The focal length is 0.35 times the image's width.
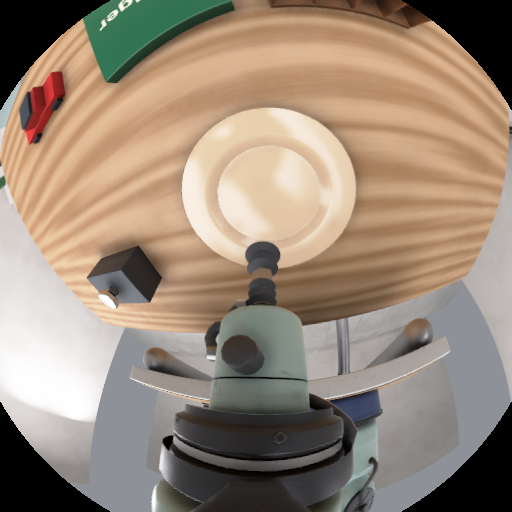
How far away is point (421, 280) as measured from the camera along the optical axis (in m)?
0.288

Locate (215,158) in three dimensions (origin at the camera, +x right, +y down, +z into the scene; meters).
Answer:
(-0.041, -0.098, 0.157)

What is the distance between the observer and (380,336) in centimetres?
225.8

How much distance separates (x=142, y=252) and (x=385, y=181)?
377mm

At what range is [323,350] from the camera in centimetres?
244.9

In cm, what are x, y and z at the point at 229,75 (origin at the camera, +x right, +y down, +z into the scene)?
(-2.6, -17.8, 10.9)

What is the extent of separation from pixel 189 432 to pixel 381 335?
3355 mm

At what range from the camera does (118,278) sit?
0.720 feet

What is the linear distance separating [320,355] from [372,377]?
284.8 centimetres

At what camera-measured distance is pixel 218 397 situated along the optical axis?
0.046 meters

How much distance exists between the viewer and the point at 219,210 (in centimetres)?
20.5

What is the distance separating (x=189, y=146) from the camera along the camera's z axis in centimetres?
16.0

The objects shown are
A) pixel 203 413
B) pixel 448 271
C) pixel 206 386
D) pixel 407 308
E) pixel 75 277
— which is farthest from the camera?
pixel 407 308

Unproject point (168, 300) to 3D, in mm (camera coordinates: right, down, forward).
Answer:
(-192, 98, 349)

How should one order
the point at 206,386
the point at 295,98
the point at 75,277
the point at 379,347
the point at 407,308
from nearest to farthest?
1. the point at 295,98
2. the point at 206,386
3. the point at 75,277
4. the point at 407,308
5. the point at 379,347

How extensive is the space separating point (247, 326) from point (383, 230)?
25.6cm

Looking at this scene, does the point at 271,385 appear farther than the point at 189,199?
No

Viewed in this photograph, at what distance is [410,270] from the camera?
26.8 centimetres

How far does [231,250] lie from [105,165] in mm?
226

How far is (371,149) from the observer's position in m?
0.148

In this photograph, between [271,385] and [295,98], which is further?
[295,98]

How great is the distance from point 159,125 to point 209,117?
0.060 metres

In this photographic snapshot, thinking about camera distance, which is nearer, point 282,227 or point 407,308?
point 282,227
